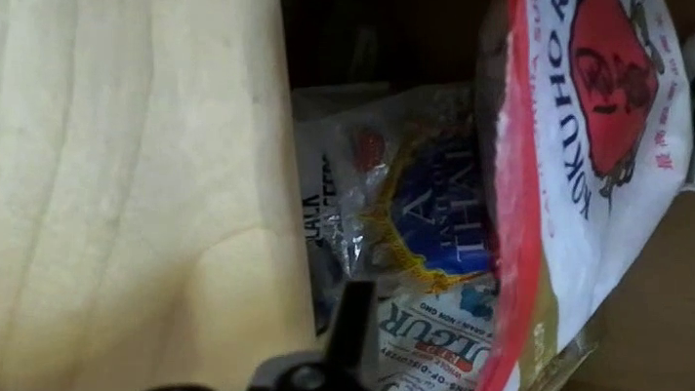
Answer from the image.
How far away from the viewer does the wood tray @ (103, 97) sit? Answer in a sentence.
That's 0.181 m.
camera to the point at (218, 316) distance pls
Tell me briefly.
Roughly 0.213 m from the viewpoint.
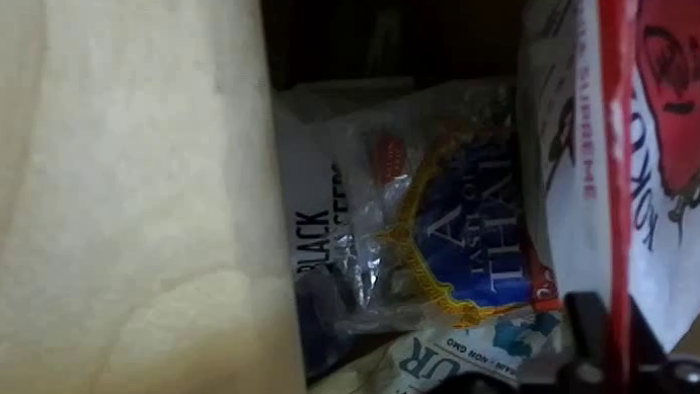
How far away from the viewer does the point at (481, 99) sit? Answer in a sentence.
That's 0.395 m.
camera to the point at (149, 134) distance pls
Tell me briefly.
Roughly 0.154 m from the viewpoint.
